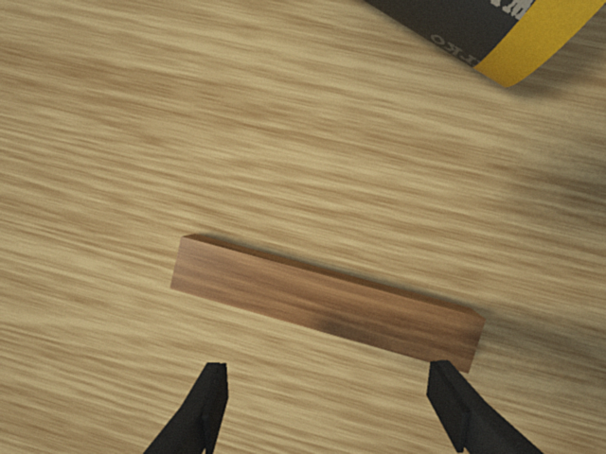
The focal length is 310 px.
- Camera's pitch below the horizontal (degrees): 83
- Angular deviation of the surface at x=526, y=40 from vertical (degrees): 28
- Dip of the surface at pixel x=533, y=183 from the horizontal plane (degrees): 0
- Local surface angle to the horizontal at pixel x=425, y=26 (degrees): 86
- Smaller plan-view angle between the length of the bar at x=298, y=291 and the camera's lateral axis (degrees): 14
